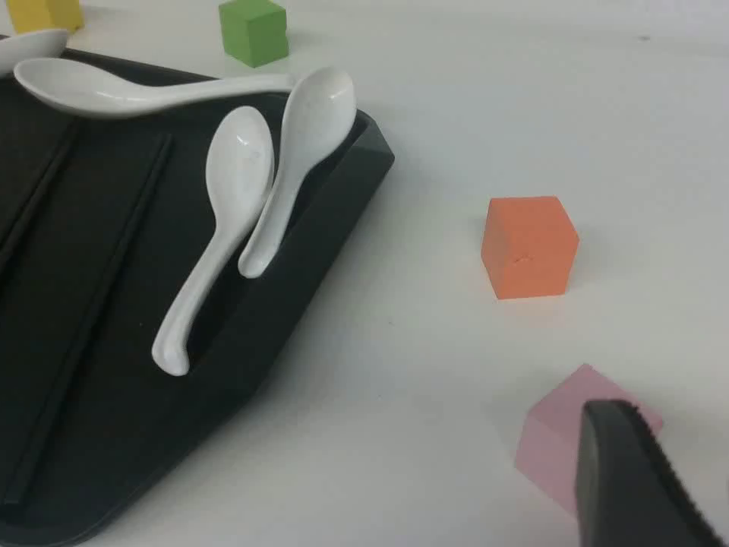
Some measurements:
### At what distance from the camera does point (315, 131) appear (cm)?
37.7 centimeters.

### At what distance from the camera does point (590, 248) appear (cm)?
33.6 centimeters.

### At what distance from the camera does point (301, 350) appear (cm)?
28.6 centimeters.

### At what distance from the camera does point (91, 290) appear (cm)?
30.8 centimeters.

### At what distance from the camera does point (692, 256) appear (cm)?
33.1 centimeters.

